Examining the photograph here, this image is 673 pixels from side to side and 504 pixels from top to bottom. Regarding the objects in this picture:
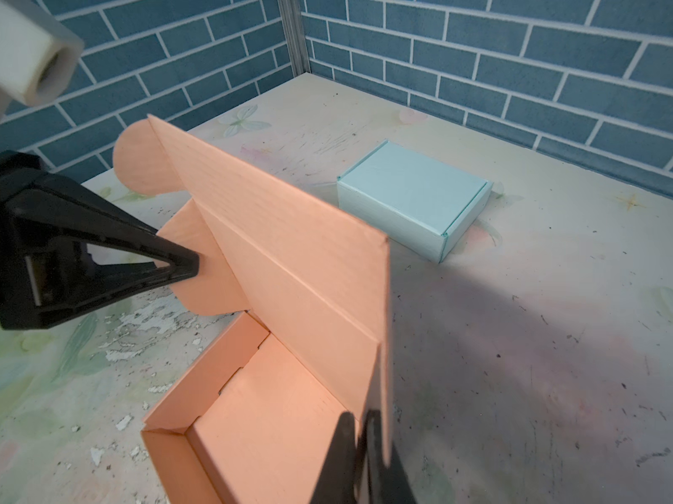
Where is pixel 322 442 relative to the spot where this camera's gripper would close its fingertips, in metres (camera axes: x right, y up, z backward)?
(-0.016, -0.079, -0.116)

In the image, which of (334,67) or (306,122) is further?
(334,67)

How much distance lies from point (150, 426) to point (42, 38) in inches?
8.71

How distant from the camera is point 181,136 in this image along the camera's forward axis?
0.13 m

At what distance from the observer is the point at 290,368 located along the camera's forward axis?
0.815ft

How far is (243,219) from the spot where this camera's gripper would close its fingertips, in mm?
92

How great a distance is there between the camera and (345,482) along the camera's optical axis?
0.06m

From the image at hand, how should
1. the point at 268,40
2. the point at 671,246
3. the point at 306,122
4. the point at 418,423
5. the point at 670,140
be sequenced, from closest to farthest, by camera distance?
the point at 418,423
the point at 671,246
the point at 670,140
the point at 306,122
the point at 268,40

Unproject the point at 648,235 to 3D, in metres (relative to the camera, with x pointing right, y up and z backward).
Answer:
(0.351, 0.018, -0.295)

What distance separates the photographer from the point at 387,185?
0.34 metres

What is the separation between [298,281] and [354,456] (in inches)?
2.75

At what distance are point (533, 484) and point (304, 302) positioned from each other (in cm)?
20.5

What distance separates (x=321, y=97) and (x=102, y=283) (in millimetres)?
539

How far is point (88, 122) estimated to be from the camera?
525 mm

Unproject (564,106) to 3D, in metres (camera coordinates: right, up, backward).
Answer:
(0.320, 0.192, -0.385)

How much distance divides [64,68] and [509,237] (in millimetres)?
373

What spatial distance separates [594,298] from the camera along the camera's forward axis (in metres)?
0.26

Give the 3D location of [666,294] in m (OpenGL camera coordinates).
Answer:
(0.321, -0.038, -0.252)

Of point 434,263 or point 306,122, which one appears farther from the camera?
point 306,122

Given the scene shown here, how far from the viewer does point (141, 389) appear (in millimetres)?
268

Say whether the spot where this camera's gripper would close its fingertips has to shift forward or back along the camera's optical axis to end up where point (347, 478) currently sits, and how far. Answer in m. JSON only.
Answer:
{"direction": "back", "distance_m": 0.027}

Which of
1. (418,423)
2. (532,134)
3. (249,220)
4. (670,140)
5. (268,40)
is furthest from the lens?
(268,40)

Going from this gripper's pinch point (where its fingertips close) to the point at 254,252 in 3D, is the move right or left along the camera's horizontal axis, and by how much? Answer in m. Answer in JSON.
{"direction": "left", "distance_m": 0.047}

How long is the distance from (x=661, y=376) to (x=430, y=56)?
0.51m

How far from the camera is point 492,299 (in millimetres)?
274

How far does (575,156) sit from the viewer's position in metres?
0.41

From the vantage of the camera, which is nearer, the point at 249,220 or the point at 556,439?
the point at 249,220
